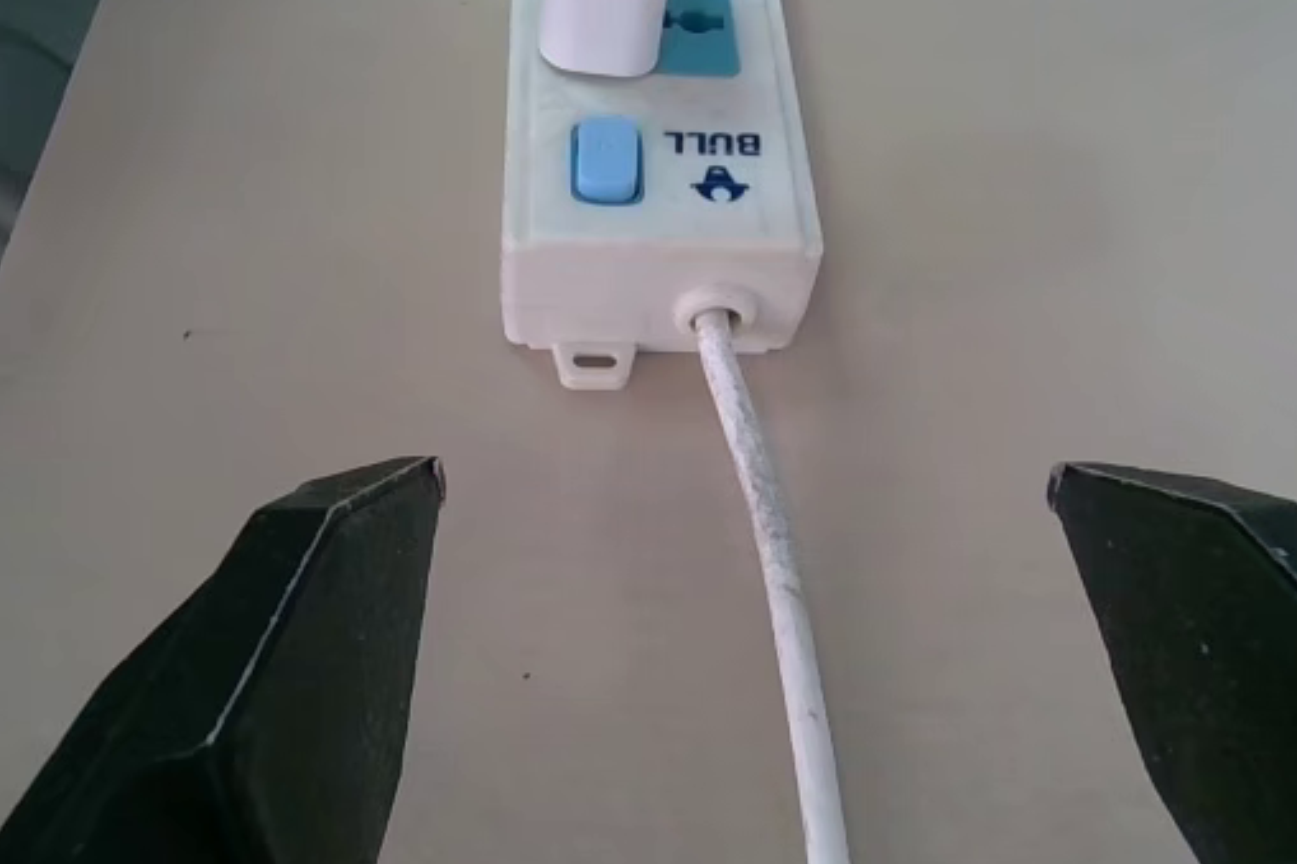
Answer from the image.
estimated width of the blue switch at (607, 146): 1.3 cm.
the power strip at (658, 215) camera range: 18.7 cm.
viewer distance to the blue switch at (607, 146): 18.8 cm.
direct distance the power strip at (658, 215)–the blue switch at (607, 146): 1.6 cm.
